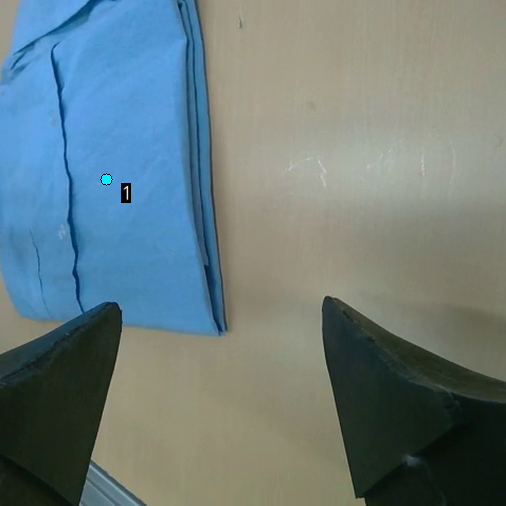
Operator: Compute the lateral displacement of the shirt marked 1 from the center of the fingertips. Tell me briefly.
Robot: It comes to 80 millimeters left.
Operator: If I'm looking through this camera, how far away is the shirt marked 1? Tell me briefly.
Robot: Roughly 280 millimeters.
